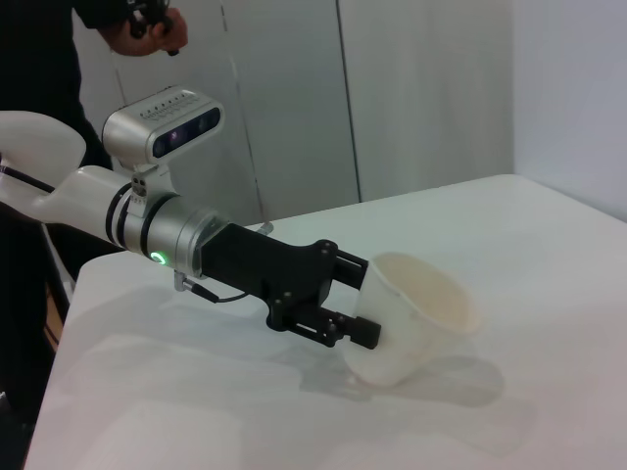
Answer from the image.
Operator: Does the camera see the point at (230, 62) at a greater distance than the cup at pixel (420, 312)?
Robot: Yep.
Operator: Would you say the point at (316, 204) lies more than 200 inches from where the camera is?
Robot: Nope.
Operator: How far does the camera sit from the point at (267, 269) in inches?
Robot: 16.5 inches.
